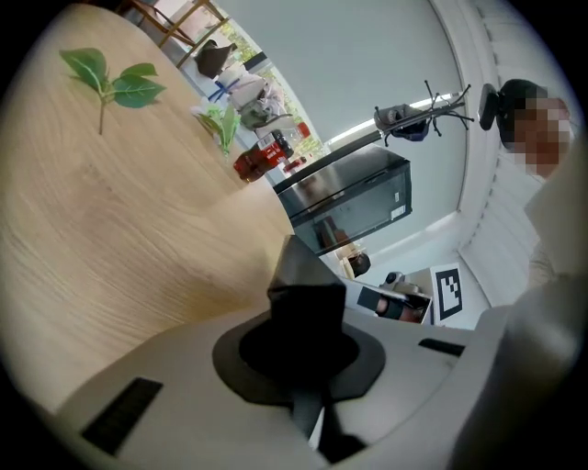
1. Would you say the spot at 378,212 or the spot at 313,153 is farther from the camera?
The spot at 313,153.
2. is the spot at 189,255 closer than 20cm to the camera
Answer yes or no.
Yes.
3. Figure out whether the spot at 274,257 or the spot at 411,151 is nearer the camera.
The spot at 274,257.
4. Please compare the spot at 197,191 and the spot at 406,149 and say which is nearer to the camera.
The spot at 197,191.
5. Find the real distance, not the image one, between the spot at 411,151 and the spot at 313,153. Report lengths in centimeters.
Around 100.4cm.
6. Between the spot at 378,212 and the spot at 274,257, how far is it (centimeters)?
Around 76.1cm.
